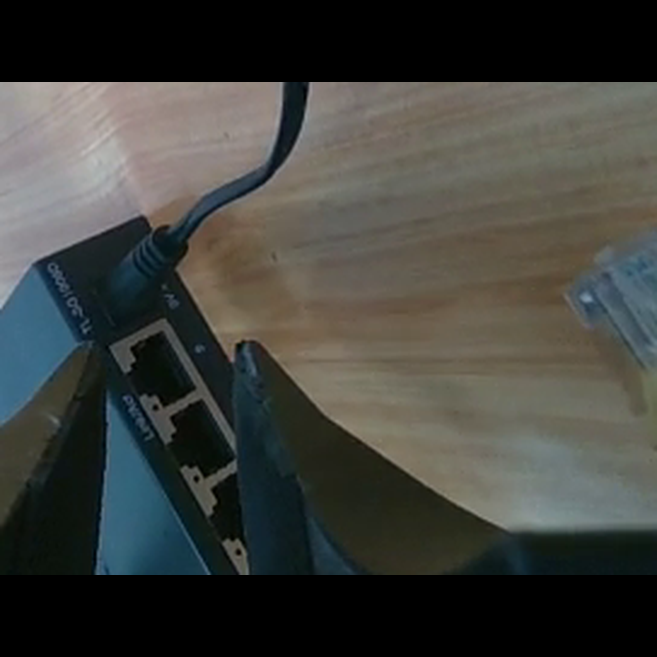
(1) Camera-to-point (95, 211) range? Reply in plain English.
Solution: It's roughly 19.0 cm from the lens.
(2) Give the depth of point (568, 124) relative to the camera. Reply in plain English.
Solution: Approximately 10.8 cm.
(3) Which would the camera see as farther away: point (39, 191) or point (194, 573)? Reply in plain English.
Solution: It would be point (39, 191).
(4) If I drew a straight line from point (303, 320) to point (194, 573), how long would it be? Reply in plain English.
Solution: That's roughly 5.0 cm.
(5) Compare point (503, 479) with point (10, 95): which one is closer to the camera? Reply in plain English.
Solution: Point (503, 479) is nearer the lens.
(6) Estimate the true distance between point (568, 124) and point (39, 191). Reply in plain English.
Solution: About 13.4 cm, straight-line.
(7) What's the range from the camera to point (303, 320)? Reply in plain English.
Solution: Approximately 15.6 cm.
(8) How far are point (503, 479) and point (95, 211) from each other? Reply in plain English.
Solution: Around 9.9 cm, point to point.
